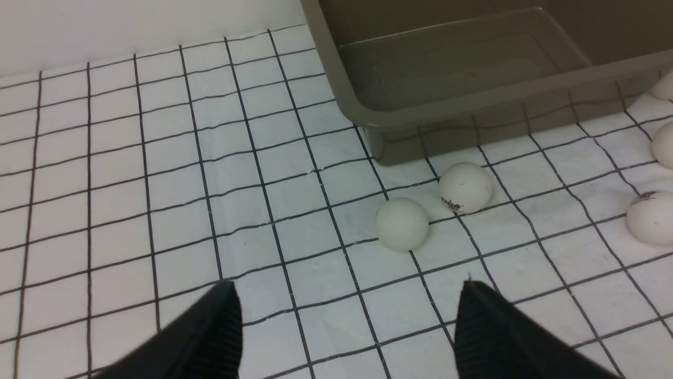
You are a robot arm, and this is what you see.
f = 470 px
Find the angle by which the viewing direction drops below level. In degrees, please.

54 degrees

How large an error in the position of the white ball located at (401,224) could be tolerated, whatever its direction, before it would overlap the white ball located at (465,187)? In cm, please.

2.4 centimeters

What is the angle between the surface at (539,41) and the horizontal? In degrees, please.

3 degrees

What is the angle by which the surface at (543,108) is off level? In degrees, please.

77 degrees

